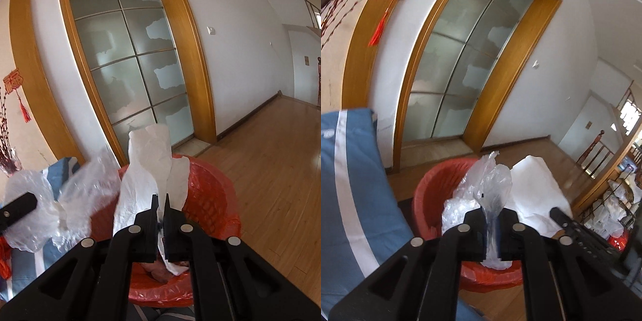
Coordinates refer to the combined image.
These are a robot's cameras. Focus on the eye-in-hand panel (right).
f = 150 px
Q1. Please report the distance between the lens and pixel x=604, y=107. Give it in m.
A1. 3.363 m

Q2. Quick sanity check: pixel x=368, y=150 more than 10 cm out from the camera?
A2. Yes

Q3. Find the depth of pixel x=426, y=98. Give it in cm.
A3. 118.7 cm

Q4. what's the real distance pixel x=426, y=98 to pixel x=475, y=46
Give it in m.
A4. 0.644 m

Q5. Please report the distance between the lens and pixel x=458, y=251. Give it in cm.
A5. 6.3 cm

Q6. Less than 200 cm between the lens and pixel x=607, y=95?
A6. No

